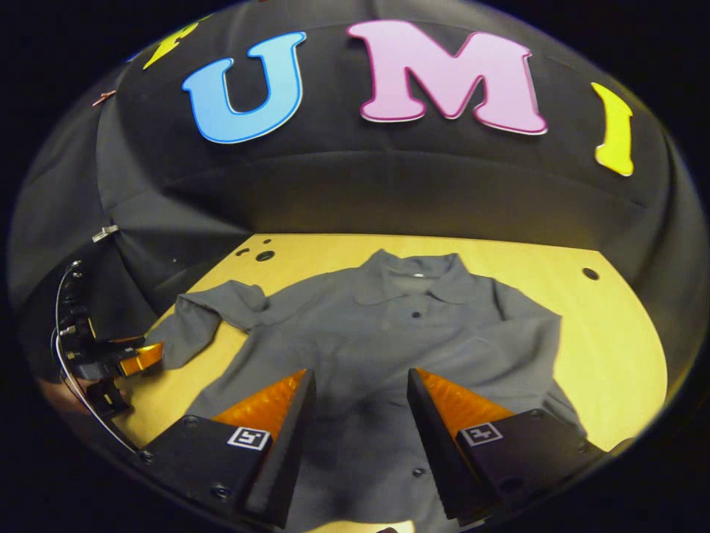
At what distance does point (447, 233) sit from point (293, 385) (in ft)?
1.759

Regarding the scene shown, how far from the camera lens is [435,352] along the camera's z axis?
27.7 cm

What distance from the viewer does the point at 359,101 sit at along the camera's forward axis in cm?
34.0

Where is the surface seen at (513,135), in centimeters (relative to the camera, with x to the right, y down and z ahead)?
(30.8, -29.3, 31.3)

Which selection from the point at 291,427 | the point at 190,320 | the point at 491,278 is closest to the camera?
the point at 291,427

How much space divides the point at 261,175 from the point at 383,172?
0.937 feet

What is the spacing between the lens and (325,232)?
0.636 meters

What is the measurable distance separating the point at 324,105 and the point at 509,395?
23.29 inches

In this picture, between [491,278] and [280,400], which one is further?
[491,278]

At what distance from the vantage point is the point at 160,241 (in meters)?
0.525

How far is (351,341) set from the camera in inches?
12.70

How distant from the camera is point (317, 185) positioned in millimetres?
513

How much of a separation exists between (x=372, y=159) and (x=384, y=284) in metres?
0.286

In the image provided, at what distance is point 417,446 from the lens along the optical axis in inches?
7.00

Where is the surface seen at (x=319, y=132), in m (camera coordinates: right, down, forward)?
(-0.072, -0.306, 0.405)

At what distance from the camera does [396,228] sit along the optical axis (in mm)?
578

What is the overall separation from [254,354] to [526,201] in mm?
637

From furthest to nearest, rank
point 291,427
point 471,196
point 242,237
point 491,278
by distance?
1. point 242,237
2. point 471,196
3. point 491,278
4. point 291,427

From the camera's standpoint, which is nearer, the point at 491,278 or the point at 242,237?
the point at 491,278

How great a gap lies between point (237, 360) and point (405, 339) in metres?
0.251

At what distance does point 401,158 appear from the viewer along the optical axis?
426 millimetres

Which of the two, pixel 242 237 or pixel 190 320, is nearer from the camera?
pixel 190 320

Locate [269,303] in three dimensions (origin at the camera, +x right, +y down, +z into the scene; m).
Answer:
(-0.159, 0.077, 0.416)
